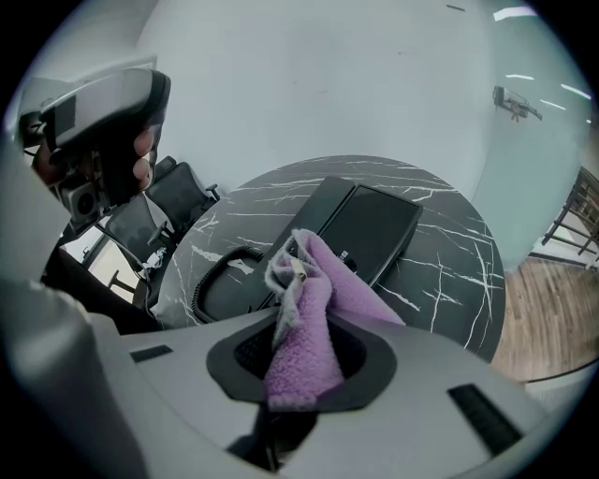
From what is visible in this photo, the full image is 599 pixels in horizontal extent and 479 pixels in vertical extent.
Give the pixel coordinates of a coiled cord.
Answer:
(199, 293)

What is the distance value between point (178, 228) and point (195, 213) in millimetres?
212

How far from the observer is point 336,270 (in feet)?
0.33

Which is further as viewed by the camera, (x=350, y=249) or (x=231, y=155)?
(x=231, y=155)

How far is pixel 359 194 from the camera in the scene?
0.14 metres

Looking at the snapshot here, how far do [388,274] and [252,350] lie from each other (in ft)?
0.57

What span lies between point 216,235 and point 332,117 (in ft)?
2.27

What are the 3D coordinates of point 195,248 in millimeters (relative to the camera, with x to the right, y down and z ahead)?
(-283, 29, 319)

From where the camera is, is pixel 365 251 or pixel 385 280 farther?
pixel 385 280

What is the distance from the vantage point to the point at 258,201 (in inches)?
15.89

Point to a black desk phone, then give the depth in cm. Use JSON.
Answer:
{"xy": [360, 225], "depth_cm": 12.3}

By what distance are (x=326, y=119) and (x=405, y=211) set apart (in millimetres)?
700

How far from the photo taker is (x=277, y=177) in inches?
20.21

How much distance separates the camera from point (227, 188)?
3.800 feet

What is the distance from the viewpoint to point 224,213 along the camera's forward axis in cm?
41.1

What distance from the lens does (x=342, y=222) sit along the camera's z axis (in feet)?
0.44

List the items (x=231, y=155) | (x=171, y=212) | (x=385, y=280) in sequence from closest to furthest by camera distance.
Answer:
(x=385, y=280), (x=231, y=155), (x=171, y=212)

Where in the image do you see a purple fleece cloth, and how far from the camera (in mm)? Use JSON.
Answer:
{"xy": [313, 319], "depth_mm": 75}

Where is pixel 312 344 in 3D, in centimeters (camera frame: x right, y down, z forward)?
(0.5, 5.6, 6.4)

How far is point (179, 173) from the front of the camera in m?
1.08
